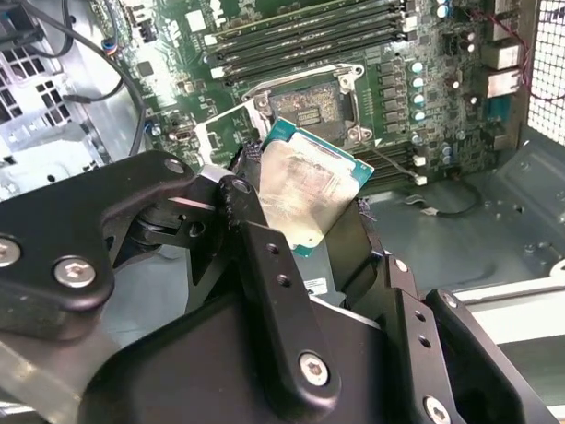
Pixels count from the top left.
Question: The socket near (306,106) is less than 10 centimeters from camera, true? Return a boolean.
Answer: false

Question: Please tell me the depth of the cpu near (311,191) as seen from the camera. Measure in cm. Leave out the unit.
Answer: 14.8

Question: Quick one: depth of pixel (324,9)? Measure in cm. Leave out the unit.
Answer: 27.1

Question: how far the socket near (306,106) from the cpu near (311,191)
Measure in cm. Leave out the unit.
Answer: 18.0

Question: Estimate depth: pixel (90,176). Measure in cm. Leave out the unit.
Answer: 8.2

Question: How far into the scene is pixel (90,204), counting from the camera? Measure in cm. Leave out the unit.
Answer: 7.5

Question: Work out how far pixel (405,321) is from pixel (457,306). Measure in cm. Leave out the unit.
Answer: 3.3

